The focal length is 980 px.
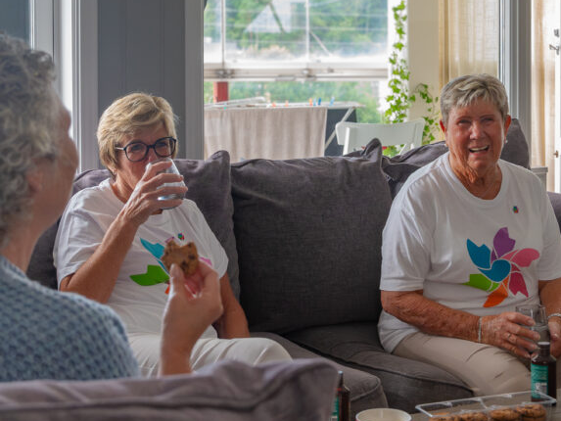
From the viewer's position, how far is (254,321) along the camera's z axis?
280 centimetres

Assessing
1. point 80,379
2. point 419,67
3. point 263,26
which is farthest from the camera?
point 419,67

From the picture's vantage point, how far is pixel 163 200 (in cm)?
221

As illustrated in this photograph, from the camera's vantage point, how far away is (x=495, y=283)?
2615 mm

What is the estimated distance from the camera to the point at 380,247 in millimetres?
2924

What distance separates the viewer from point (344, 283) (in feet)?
9.36

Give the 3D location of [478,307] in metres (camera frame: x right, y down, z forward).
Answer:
(0.53, 0.26, 2.60)

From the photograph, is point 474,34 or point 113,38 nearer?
point 113,38

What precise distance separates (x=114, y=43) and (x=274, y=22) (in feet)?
2.96

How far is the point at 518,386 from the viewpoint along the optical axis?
2349 millimetres

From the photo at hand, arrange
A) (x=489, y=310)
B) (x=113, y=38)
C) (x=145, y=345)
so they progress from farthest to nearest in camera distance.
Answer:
(x=113, y=38) > (x=489, y=310) > (x=145, y=345)

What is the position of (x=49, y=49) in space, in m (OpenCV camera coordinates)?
(-0.74, -0.52, 3.16)

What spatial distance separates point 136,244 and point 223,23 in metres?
1.32

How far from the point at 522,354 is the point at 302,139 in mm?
1544

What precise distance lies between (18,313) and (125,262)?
1.48 metres

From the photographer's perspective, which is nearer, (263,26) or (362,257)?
(362,257)

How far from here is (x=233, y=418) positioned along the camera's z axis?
740mm

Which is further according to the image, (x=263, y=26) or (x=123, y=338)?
(x=263, y=26)

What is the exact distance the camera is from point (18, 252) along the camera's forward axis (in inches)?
42.5

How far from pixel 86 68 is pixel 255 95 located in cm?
80

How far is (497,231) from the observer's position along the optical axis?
8.67ft

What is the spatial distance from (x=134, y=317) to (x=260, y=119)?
4.75 ft

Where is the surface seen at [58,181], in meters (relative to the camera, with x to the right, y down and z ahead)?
(-0.25, -0.03, 1.10)
